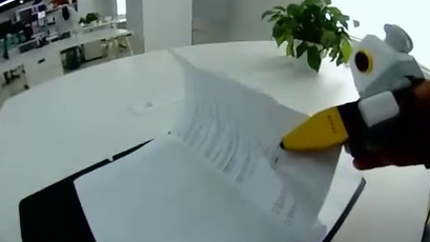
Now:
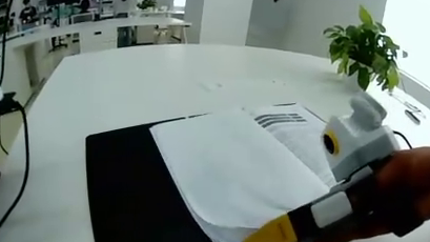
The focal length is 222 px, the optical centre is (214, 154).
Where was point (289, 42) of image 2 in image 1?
[236, 31]
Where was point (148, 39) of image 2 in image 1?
[97, 53]
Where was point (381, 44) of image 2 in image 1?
[328, 17]
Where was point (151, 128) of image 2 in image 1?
[75, 181]
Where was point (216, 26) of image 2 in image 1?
[159, 29]
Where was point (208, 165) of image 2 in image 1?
[133, 216]
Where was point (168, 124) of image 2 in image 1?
[93, 170]
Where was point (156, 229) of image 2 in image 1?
out of view
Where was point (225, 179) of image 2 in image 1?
[151, 230]
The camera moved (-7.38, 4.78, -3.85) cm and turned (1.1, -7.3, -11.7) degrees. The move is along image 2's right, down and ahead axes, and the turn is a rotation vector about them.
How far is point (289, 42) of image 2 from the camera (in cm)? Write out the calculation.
Match in image 1: (236, 31)
Lens distortion: too large to triangulate
Depth by eye ≈ 281.0 cm
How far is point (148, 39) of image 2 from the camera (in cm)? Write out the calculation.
Match in image 1: (97, 53)
Lens distortion: too large to triangulate
Depth by eye ≈ 426.6 cm
